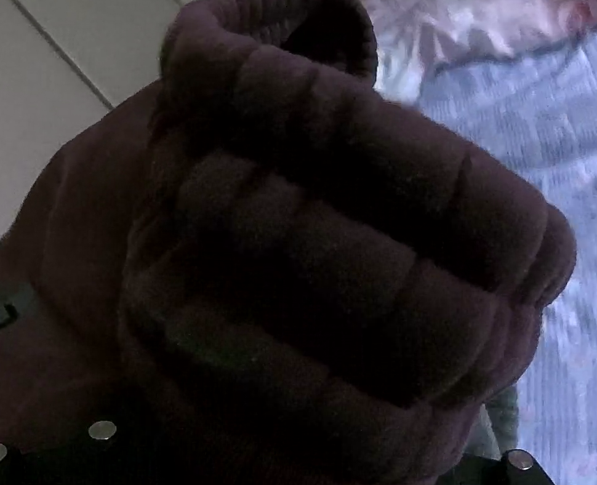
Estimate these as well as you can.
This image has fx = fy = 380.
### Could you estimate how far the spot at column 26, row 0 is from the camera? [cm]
99.3 cm

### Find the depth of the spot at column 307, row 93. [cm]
6.3 cm

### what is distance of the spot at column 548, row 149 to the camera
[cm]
35.0 cm

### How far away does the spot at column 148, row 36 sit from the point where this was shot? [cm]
154.9 cm

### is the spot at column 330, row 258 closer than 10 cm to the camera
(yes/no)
yes

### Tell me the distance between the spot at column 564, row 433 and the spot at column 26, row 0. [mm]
1867 mm

